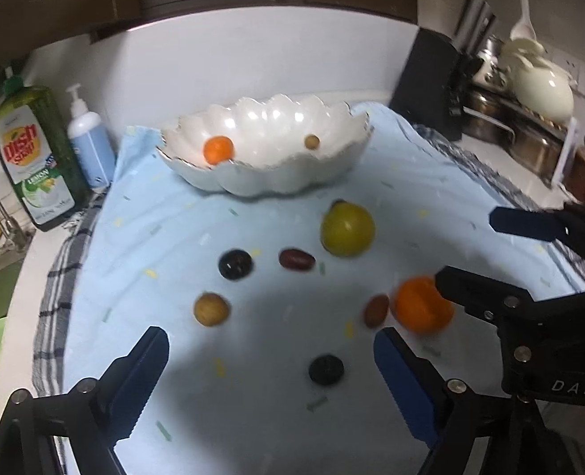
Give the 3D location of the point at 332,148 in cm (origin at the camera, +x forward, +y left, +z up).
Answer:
(38.1, -5.9, 13.0)

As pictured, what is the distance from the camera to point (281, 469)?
115 mm

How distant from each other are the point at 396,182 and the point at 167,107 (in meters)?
0.384

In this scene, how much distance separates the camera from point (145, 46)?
309 mm

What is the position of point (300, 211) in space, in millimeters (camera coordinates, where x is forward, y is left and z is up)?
(292, -9, 27)

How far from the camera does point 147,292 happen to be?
0.212 meters

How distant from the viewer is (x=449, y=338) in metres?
0.175

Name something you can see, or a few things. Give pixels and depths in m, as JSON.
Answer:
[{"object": "small dark fruit", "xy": [326, 368], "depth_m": 0.157}]

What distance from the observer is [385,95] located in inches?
22.27

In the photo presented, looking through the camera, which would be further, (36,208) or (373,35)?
(373,35)

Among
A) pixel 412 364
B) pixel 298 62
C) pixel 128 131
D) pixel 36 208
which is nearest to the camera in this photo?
pixel 412 364

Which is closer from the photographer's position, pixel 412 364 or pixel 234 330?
pixel 412 364

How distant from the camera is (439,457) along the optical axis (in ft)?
0.131

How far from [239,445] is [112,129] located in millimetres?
482

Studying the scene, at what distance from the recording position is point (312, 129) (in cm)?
42.0

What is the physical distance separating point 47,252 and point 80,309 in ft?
0.524

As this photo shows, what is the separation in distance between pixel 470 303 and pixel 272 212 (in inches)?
8.69

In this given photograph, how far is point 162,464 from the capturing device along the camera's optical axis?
0.357 feet
